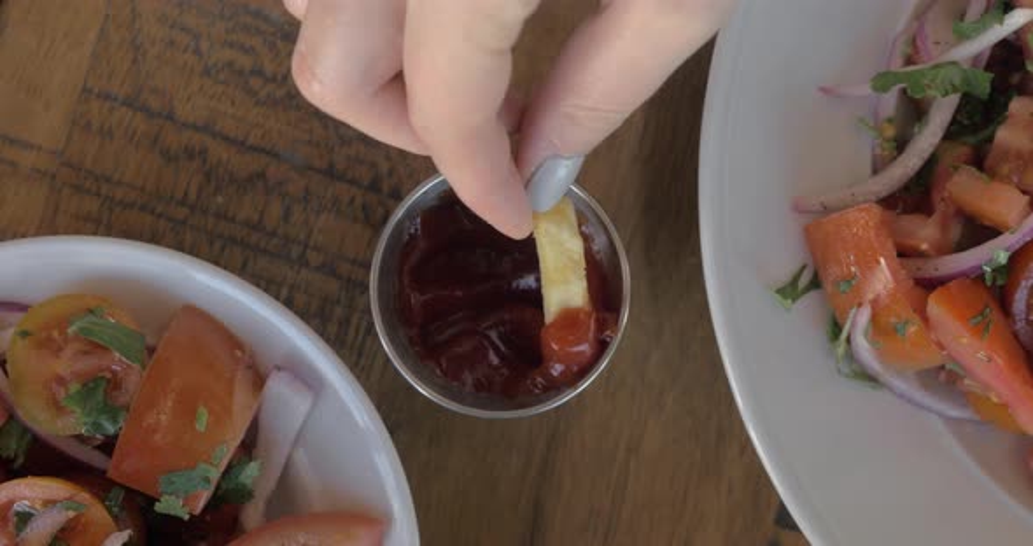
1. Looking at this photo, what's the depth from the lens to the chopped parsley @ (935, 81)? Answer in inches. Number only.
15.6
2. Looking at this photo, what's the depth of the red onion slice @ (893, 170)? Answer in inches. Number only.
15.9
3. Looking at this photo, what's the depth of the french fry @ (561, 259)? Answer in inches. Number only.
14.7
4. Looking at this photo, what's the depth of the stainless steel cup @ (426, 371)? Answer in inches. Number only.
15.5
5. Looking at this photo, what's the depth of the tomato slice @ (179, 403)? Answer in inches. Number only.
14.6
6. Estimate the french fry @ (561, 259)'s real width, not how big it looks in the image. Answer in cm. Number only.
1.0
